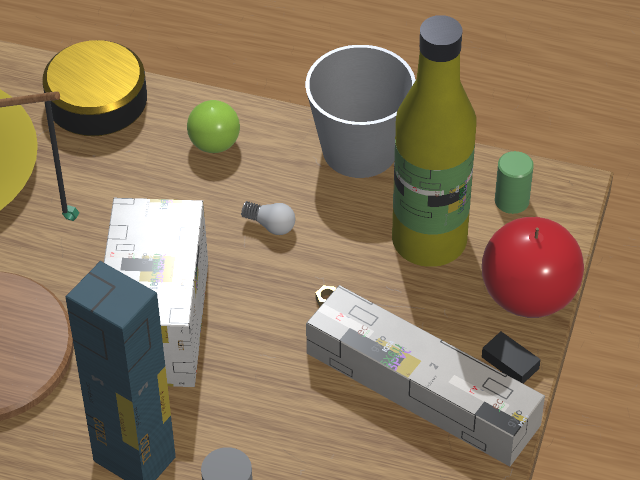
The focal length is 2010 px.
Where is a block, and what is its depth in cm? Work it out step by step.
Pixel: (510, 357)
Edges: (488, 342), (532, 373)
Size in pixels = sqrt((532 - 488)^2 + (373 - 342)^2) = 54 px
Real size ≈ 4.2 cm
Distance = focal length * real size / size in pixels = 2010 * 4.2 / 54 = 156.3 cm
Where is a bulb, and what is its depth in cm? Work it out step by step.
Pixel: (270, 216)
Edges: (242, 216), (294, 219)
Size in pixels = sqrt((294 - 242)^2 + (219 - 216)^2) = 52 px
Real size ≈ 4.4 cm
Distance = focal length * real size / size in pixels = 2010 * 4.4 / 52 = 170.1 cm
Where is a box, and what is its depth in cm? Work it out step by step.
Pixel: (425, 375)
Edges: (315, 313), (533, 434)
Size in pixels = sqrt((533 - 315)^2 + (434 - 313)^2) = 249 px
Real size ≈ 18.5 cm
Distance = focal length * real size / size in pixels = 2010 * 18.5 / 249 = 149.3 cm
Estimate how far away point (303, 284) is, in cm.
157.3
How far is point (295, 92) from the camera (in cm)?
274.4
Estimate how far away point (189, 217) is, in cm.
151.6
